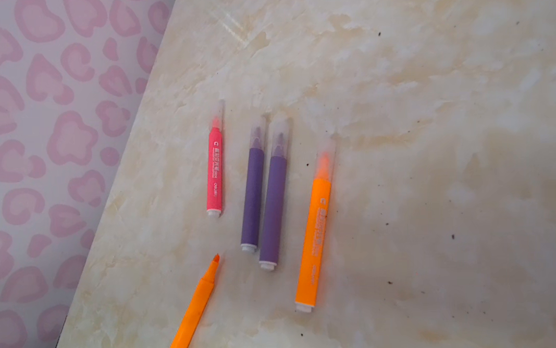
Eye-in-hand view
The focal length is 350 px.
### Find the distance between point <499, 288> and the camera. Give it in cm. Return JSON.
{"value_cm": 20.7}

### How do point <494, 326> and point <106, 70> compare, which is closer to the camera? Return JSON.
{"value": "point <494, 326>"}

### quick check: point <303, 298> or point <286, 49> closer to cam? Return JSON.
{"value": "point <303, 298>"}

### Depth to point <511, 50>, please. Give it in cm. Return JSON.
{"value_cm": 24.8}

